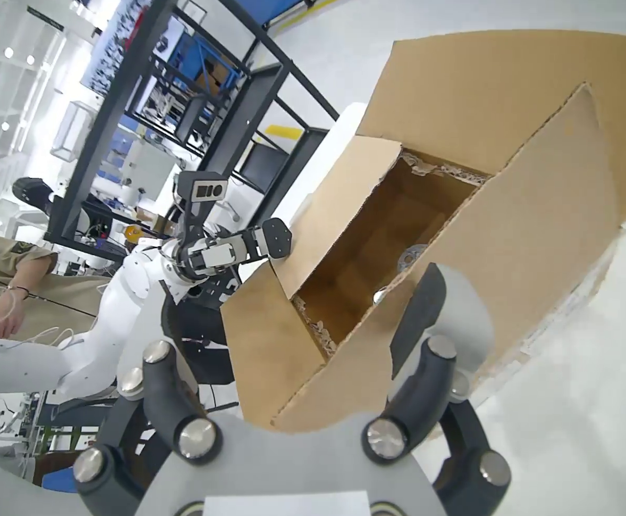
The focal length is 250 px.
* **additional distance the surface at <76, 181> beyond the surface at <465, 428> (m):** 0.510
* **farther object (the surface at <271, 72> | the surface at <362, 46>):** surface at <362, 46>
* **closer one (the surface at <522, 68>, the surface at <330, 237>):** surface at <522, 68>
